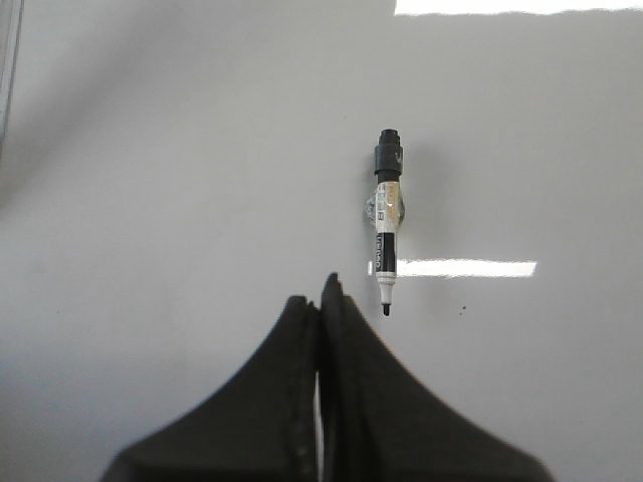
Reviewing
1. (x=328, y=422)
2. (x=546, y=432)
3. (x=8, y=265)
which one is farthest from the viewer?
(x=8, y=265)

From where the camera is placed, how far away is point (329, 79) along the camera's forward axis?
0.40 metres

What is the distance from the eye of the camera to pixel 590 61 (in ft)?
1.29

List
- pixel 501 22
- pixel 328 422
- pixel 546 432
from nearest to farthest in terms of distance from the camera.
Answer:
pixel 328 422 < pixel 546 432 < pixel 501 22

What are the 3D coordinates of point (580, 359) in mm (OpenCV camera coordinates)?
(183, 101, 353)

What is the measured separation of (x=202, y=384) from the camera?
357mm

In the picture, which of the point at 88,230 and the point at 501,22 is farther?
the point at 501,22

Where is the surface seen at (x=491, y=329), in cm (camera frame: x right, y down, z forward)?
(12.3, 8.1, 35.9)

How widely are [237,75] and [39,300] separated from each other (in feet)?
0.75

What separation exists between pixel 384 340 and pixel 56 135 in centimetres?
29.9

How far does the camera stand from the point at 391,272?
34.1cm

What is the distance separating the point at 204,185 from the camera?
0.38 m

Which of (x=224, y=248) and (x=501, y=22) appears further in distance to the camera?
(x=501, y=22)

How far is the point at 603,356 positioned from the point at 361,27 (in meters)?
0.31

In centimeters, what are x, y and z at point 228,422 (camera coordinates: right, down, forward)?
(-1.2, 2.7, 6.6)

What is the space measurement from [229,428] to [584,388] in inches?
14.14

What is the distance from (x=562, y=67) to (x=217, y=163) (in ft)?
0.93

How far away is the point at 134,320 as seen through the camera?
36.5 centimetres

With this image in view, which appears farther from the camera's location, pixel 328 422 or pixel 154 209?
pixel 154 209

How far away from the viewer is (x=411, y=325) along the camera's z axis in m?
0.36

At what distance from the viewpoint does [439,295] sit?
0.36 m

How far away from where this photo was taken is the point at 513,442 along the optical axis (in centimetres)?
34.6

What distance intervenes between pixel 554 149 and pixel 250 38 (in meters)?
0.26
